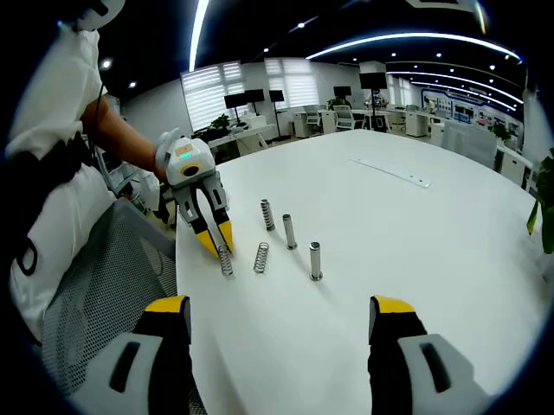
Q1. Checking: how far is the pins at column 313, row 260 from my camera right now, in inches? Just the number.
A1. 8.2

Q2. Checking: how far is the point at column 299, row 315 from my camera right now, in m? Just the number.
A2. 0.187

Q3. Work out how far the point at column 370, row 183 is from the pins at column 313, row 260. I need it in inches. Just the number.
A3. 12.4

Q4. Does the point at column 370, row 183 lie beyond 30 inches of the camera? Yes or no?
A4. No.

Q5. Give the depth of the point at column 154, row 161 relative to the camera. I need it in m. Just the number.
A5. 0.289

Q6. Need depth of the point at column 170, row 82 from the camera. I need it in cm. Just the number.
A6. 301.6

